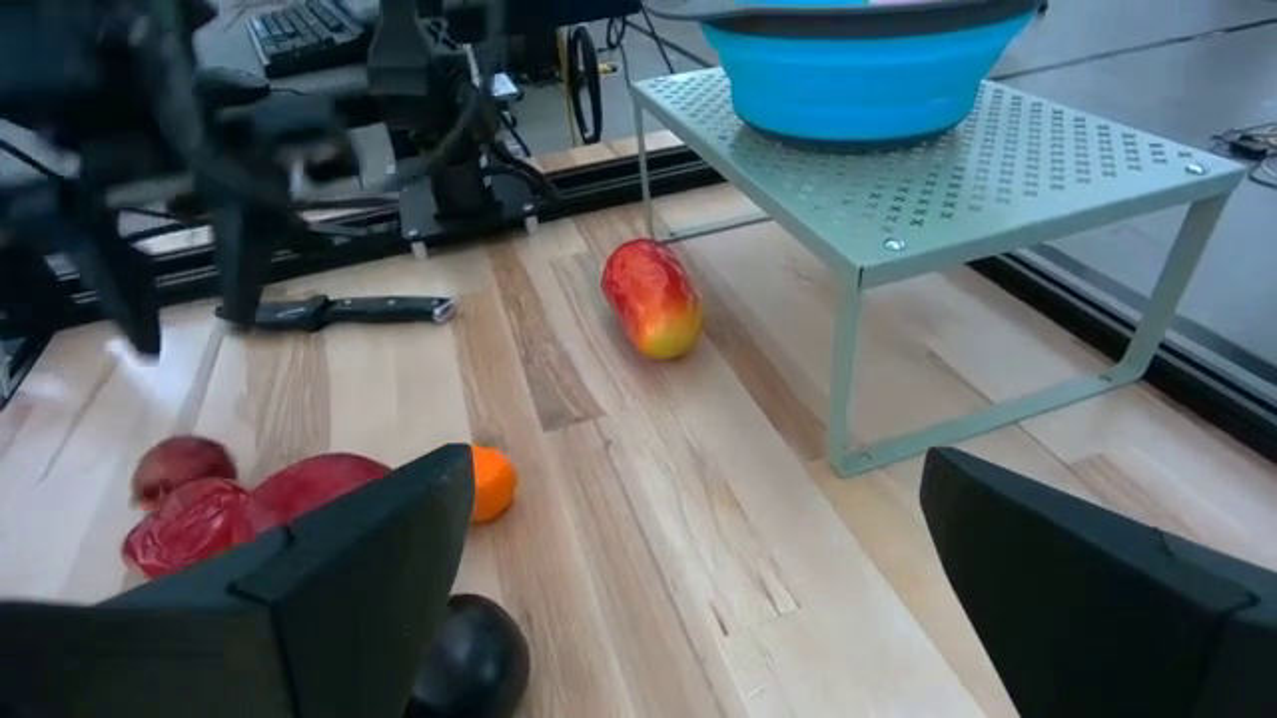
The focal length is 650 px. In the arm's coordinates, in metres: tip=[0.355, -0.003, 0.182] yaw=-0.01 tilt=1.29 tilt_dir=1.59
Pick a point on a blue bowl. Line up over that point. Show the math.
Blue bowl: at (874, 90)
Spot straight below the gripper: below the picture
Gap right in the picture ≈ 0.105 m
Gap up in the picture ≈ 0.262 m
Picture right, in the arm's axes = (cos(yaw), sin(yaw)) = (cos(-0.01), sin(-0.01)) = (1.000, -0.010)
Picture up, in the arm's axes = (-sin(yaw), cos(yaw)) = (0.010, 1.000)
Move = gap right · picture right + gap up · picture up = 0.105 · (1.000, -0.010) + 0.262 · (0.010, 1.000) = (0.108, 0.261) m
New position = tip + move = (0.355, -0.003) + (0.108, 0.261) = (0.463, 0.258) m
Length of the move = √(0.108² + 0.261²) = 0.282 m
Lined up to begin with (within 0.02 m)? 0.282 ≥ 0.02, so no
